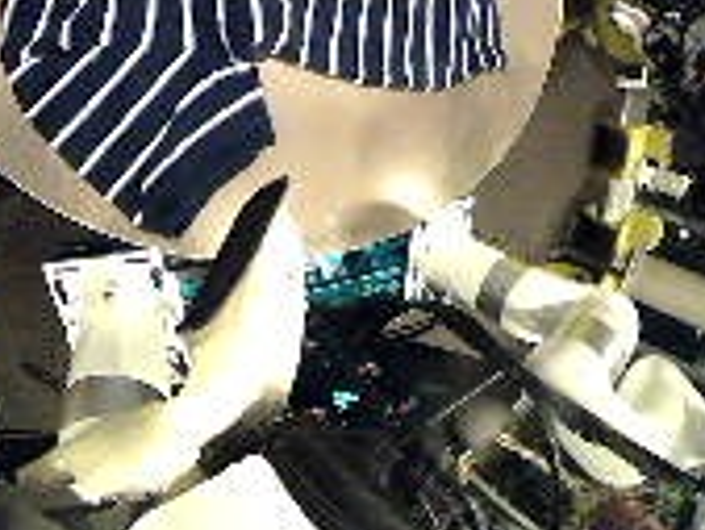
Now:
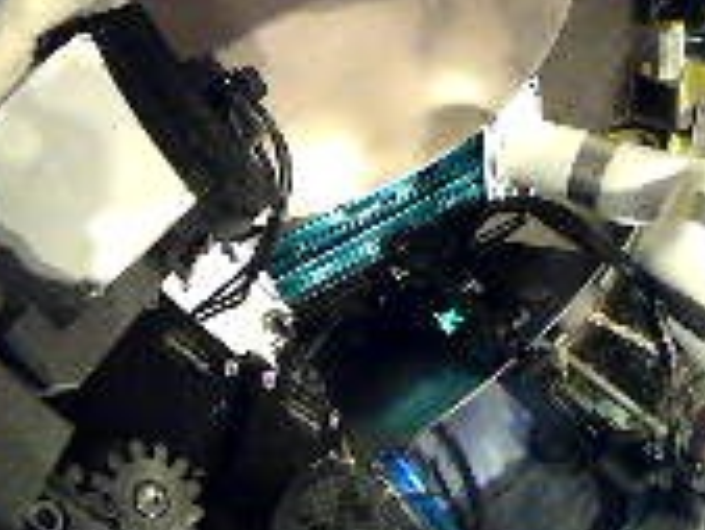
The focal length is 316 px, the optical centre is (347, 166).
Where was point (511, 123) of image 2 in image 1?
[438, 232]
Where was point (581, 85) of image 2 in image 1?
[522, 217]
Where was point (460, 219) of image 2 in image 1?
[375, 310]
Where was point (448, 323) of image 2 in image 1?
[342, 402]
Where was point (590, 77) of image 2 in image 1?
[531, 210]
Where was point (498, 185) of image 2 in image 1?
[416, 287]
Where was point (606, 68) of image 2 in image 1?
[550, 205]
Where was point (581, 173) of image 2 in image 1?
[491, 288]
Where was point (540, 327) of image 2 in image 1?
[431, 413]
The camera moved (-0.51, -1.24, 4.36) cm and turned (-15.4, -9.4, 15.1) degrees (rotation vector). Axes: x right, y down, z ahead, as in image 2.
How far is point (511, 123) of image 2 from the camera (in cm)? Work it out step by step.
Match in image 1: (438, 232)
Lens distortion: too large to triangulate
Depth by eye ≈ 41.4 cm
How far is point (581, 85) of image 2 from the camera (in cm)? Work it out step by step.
Match in image 1: (522, 217)
Lens distortion: too large to triangulate
Depth by eye ≈ 168.1 cm
